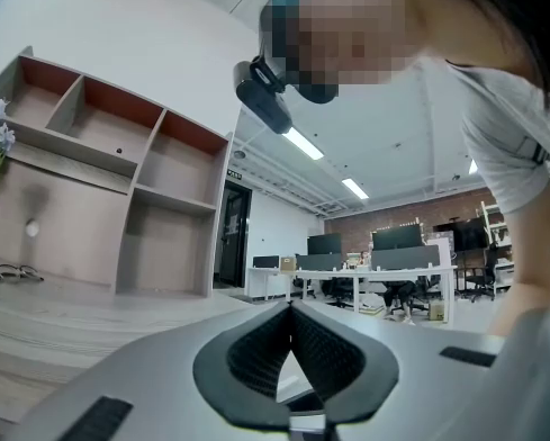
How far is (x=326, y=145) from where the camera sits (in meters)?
2.767

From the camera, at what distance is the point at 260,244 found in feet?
12.557

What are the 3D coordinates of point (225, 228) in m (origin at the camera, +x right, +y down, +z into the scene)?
(-1.187, 0.198, 4.010)

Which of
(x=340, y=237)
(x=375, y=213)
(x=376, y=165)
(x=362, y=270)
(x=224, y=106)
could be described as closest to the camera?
(x=224, y=106)

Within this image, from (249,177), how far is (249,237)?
4.364ft

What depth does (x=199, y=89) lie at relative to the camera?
0.705 metres

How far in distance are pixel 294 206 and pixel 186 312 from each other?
4568 millimetres

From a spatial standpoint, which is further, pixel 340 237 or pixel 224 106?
pixel 340 237

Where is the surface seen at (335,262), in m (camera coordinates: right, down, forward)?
(0.863, 0.605, 2.279)

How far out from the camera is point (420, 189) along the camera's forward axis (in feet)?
11.450

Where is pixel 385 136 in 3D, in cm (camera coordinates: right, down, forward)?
(179.9, -141.9, 232.2)

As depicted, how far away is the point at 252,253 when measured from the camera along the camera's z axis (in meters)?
3.645

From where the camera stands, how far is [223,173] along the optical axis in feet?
1.947

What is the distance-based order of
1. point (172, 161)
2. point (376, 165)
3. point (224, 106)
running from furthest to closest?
point (376, 165) > point (224, 106) > point (172, 161)

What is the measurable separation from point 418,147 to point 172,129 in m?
3.626

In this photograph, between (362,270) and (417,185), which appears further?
(417,185)

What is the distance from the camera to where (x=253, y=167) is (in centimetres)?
354.7

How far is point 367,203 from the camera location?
4411 millimetres

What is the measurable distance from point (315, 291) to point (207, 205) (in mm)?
3518

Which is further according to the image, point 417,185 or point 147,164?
point 417,185

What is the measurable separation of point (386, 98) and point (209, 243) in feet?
8.665

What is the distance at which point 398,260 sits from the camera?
1.663 meters

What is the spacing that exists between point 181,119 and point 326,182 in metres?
3.734
